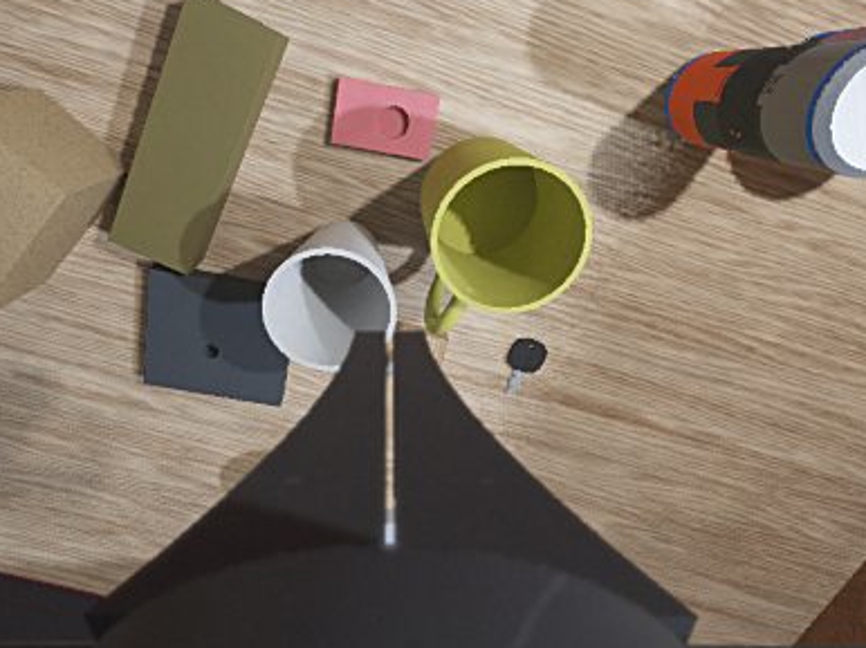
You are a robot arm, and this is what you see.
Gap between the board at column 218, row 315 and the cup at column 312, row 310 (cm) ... 1.3 centimetres
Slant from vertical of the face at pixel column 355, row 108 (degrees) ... 90°
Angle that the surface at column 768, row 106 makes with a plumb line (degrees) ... 0°
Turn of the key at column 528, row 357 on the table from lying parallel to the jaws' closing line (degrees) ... 71°
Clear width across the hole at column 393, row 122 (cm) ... 1.9 centimetres
